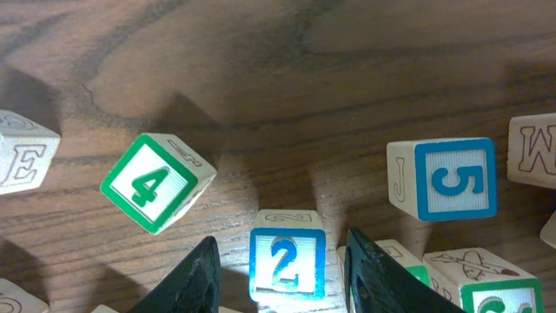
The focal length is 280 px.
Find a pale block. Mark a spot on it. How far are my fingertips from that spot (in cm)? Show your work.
Where the fingertips would meet: at (274, 258), depth ~ 9.5 cm
Pale block: at (29, 143), depth ~ 12.6 cm
Forward = object depth - fingertip depth = 12.6 - 9.5 = 3.1 cm
Right of the fingertips ~ -11.1 cm
Down from the fingertips ~ -4.0 cm
Distance = sqrt(forward**2 + right**2 + down**2) = sqrt(3.1**2 + (-11.1)**2 + (-4.0)**2) = 12.2 cm
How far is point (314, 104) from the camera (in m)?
0.137
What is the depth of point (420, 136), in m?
0.135
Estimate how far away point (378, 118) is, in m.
0.136
